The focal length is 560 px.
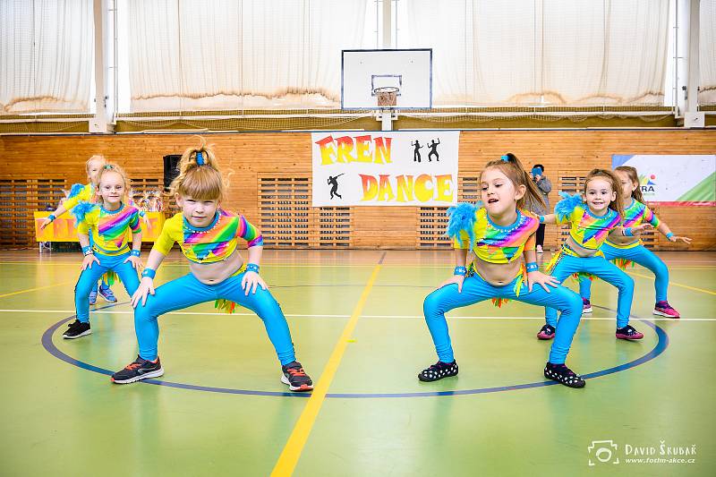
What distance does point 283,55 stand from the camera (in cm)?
1494

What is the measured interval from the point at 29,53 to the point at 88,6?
7.11ft

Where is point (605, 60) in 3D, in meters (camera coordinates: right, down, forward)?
(6.40, -4.60, 14.37)

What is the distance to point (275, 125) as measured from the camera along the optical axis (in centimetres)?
1530

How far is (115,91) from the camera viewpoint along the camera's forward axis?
51.3 feet

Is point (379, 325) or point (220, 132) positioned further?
point (220, 132)

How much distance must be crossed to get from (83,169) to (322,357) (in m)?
13.4

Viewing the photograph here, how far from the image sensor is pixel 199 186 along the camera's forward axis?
3.26 metres

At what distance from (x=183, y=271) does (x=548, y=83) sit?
10.5m

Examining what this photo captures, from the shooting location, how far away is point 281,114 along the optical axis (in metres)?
15.2

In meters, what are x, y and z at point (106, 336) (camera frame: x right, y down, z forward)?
(-2.21, 0.86, 4.87)

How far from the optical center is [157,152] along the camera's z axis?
49.0 ft

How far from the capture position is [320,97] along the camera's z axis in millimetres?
14984

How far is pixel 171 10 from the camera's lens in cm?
1520

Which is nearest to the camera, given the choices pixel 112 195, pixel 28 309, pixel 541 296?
pixel 541 296

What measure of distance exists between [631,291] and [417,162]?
977cm

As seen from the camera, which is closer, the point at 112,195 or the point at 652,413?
the point at 652,413

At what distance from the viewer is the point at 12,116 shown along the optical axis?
630 inches

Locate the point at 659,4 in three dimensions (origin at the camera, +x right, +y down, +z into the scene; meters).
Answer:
(7.80, -6.05, 14.39)

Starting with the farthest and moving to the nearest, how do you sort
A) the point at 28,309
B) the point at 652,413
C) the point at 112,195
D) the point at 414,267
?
the point at 414,267
the point at 28,309
the point at 112,195
the point at 652,413

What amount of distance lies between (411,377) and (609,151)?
12.5 m

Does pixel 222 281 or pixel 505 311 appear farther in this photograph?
pixel 505 311

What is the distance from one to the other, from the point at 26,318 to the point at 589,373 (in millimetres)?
5224
